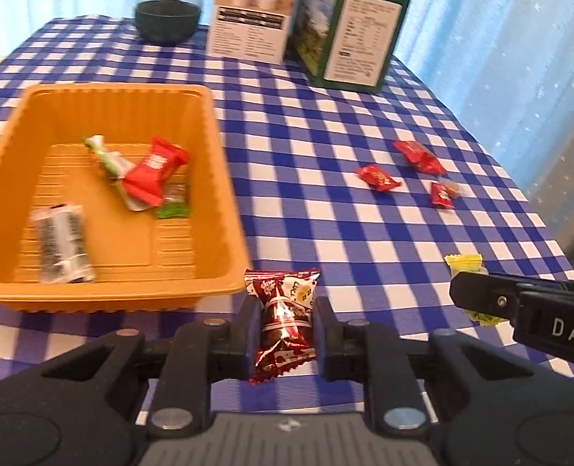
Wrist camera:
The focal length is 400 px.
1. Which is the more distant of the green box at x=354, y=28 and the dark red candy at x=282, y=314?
The green box.
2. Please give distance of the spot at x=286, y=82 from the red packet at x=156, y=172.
13.1 inches.
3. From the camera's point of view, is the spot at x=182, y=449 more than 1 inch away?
Yes.
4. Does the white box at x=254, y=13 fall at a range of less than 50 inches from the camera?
Yes.
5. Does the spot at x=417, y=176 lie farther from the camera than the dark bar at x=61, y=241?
Yes.
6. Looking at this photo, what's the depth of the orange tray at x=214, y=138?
13.9 inches.
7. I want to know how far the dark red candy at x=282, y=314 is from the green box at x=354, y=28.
21.2 inches.
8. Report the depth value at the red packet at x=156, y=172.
13.5 inches.
